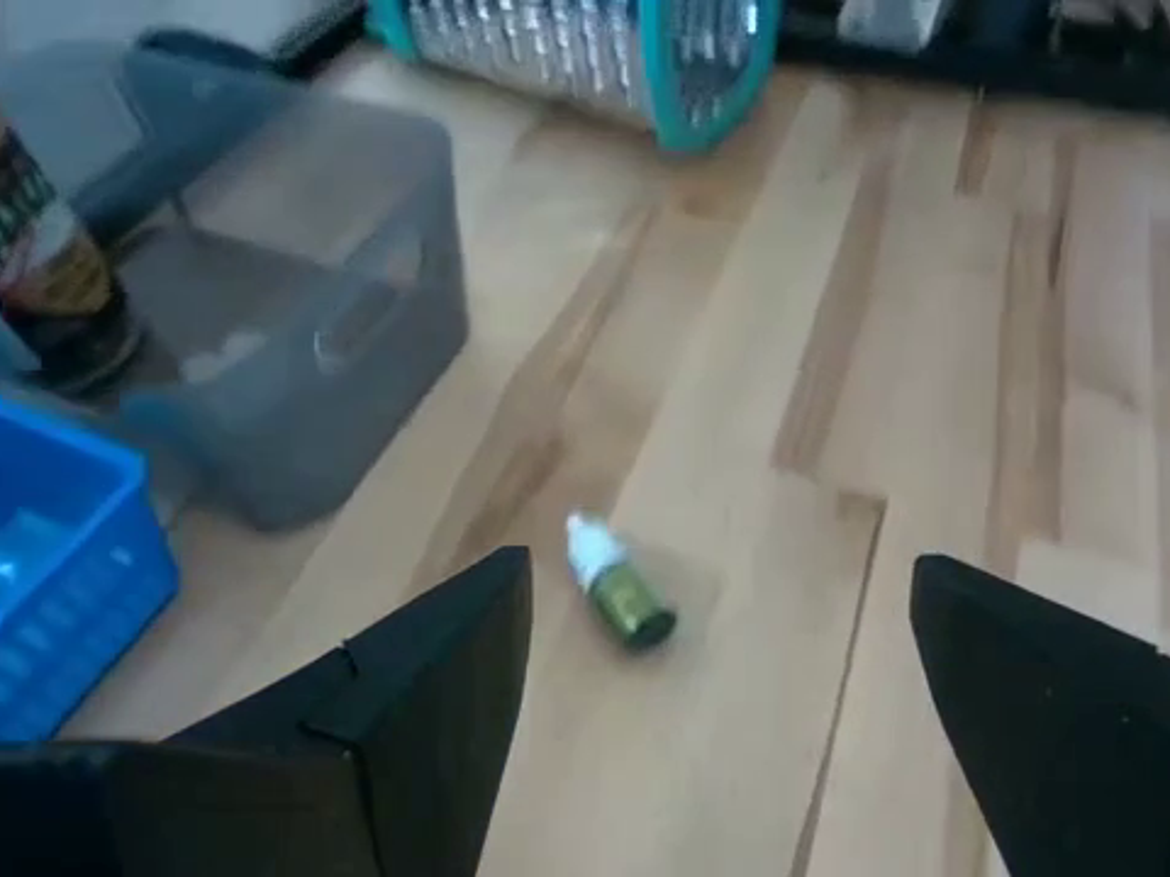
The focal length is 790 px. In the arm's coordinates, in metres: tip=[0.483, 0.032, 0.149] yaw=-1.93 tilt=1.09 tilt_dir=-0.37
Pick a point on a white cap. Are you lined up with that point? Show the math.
White cap: pixel (595, 549)
Going straight down, the gripper lands at: (686, 853)
Offset right in the picture ≈ -0.026 m
Offset up in the picture ≈ 0.082 m
Picture right, in the arm's axes = (cos(yaw), sin(yaw)) = (cos(-1.93), sin(-1.93)) = (-0.352, -0.936)
Picture up, in the arm's axes = (-sin(yaw), cos(yaw)) = (0.936, -0.352)
Move = offset right × picture right + offset up × picture up = -0.026 × (-0.352, -0.936) + 0.082 × (0.936, -0.352) = (0.086, -0.005) m
Goal = tip + move = (0.483, 0.032) + (0.086, -0.005) = (0.569, 0.027) m
Length of the move = √(0.086² + (-0.005)²) = 0.086 m
Lined up (within 0.02 m)? 0.086 ≥ 0.02, so no
